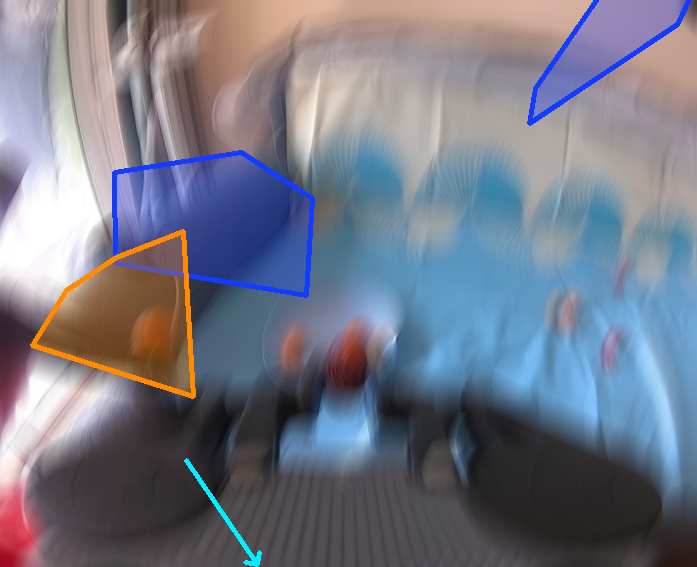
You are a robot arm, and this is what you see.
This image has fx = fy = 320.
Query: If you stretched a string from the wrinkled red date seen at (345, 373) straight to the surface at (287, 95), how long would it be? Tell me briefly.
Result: Estimated: 84.4 cm.
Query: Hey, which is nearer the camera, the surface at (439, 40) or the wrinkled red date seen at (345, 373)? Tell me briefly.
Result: I'd say the wrinkled red date seen at (345, 373).
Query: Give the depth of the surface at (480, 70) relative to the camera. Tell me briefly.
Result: Around 55.7 cm.
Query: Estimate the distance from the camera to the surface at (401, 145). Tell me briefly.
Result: Looks like 71.4 cm.
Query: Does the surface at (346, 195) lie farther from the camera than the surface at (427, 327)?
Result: Yes
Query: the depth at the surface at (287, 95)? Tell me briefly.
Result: 74.4 cm, roughly.
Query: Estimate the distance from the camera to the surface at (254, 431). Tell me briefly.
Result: About 6.9 cm.
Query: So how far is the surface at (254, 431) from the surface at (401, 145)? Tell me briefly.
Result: I'd say 76.3 cm.
